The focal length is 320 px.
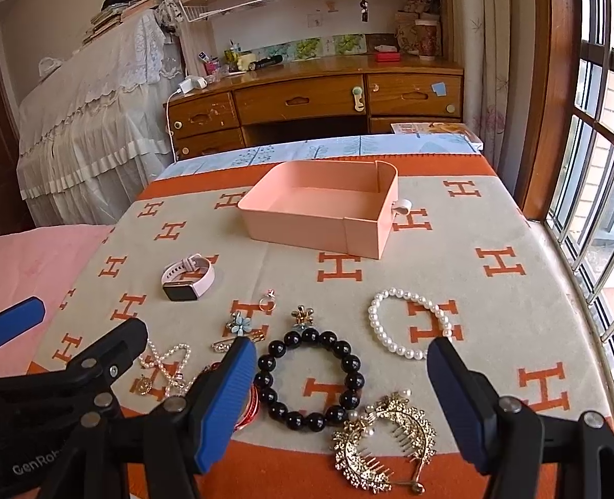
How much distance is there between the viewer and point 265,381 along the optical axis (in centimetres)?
23.3

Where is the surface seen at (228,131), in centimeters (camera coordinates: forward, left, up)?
(118.7, 32.7, 47.8)

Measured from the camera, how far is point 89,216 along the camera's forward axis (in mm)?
1483

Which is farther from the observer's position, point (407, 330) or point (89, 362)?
point (407, 330)

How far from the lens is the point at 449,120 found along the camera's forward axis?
960 millimetres

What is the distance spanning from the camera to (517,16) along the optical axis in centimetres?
57.7

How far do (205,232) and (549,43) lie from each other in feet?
2.94

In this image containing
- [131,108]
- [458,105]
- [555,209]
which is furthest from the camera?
[131,108]

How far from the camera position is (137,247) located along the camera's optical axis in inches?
17.27

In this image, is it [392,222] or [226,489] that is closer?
[226,489]

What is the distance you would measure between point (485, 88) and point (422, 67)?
229 mm

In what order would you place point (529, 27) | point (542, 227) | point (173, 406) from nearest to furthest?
point (173, 406)
point (529, 27)
point (542, 227)

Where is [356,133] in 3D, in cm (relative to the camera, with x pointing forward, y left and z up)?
(114.0, -18.4, 44.9)

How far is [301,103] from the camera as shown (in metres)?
1.05

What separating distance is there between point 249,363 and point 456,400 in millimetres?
72

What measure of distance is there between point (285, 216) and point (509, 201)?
300mm

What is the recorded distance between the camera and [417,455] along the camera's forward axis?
0.17 metres

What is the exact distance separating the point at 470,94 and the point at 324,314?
0.98 meters

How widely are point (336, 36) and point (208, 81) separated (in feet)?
2.15

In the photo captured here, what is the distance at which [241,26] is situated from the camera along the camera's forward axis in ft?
4.31

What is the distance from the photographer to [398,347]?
0.778 feet

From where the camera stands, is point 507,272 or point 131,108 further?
point 131,108

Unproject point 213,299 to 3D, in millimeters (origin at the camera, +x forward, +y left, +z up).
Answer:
(327, 102, -54)
